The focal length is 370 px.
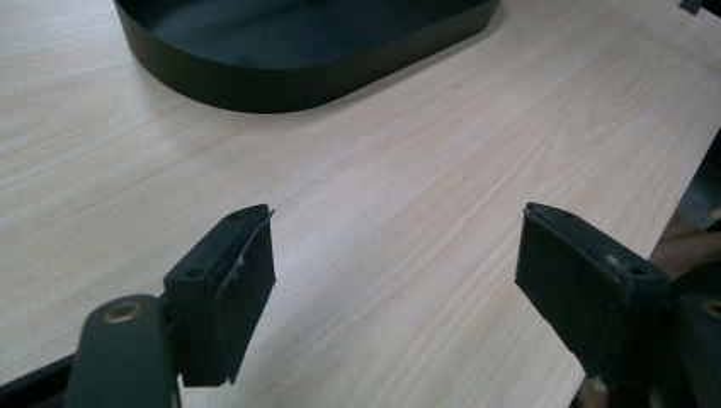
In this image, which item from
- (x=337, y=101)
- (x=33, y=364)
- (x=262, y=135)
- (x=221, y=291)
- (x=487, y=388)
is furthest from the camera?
(x=337, y=101)

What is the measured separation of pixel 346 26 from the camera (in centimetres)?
25.2

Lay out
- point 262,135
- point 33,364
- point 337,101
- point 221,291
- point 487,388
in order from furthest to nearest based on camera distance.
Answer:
point 337,101
point 262,135
point 487,388
point 33,364
point 221,291

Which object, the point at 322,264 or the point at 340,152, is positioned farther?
the point at 340,152

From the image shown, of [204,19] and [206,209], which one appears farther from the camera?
[204,19]

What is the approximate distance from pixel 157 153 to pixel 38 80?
7.1 cm

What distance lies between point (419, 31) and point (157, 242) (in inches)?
7.20

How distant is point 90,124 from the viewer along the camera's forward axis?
6.69 inches

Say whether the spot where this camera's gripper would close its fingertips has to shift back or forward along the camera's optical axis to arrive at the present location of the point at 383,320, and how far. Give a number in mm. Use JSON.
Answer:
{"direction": "forward", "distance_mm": 39}

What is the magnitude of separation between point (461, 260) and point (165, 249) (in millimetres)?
129

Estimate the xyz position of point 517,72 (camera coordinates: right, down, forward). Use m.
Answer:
(0.115, -0.097, 0.269)

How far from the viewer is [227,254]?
0.075 m

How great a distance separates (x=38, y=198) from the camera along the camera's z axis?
14.8 centimetres

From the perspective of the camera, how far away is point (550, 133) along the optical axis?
0.240 m

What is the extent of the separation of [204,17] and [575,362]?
0.889ft

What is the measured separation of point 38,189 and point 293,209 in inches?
4.07

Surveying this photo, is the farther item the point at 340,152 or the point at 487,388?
the point at 340,152

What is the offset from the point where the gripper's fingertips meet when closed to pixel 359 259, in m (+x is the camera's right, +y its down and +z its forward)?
(-0.010, 0.017, 0.051)

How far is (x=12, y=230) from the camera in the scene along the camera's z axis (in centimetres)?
14.0

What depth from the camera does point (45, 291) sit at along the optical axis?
0.132m

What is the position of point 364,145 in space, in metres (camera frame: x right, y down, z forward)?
(0.002, -0.032, 0.200)

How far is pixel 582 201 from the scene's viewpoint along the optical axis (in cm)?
21.3

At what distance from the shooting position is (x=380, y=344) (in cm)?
14.7

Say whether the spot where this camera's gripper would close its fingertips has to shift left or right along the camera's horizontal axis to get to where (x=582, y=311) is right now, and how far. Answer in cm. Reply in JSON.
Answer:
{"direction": "right", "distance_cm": 3.6}

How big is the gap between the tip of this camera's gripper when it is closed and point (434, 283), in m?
0.064

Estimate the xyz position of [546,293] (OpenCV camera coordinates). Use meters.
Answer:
(0.044, 0.021, 0.087)

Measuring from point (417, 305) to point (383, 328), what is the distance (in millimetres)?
19
